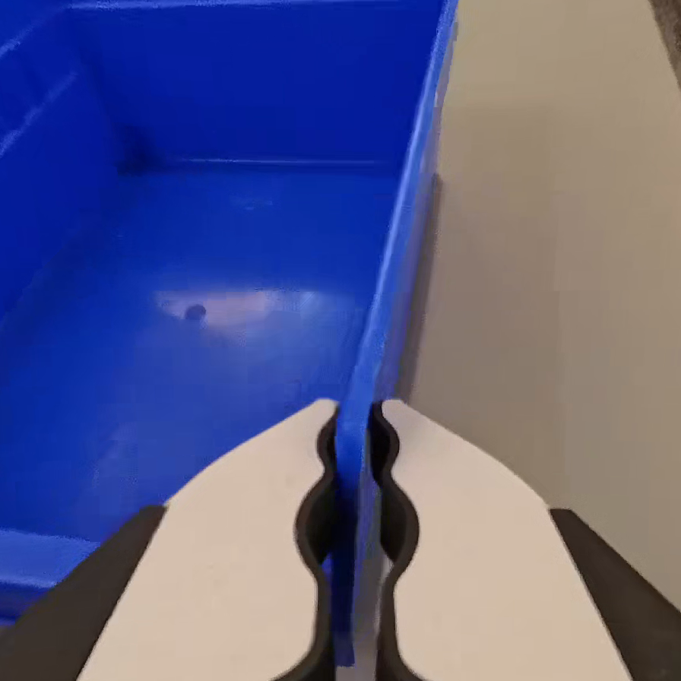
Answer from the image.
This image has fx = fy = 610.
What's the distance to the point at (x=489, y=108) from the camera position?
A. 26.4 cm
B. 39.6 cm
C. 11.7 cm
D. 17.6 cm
B
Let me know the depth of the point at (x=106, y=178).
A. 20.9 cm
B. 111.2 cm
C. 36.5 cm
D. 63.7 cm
C
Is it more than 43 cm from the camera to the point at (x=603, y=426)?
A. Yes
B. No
B
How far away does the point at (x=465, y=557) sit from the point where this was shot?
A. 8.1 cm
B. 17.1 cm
A
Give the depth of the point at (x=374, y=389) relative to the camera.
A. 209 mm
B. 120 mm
B
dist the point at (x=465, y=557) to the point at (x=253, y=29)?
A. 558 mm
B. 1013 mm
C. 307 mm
C
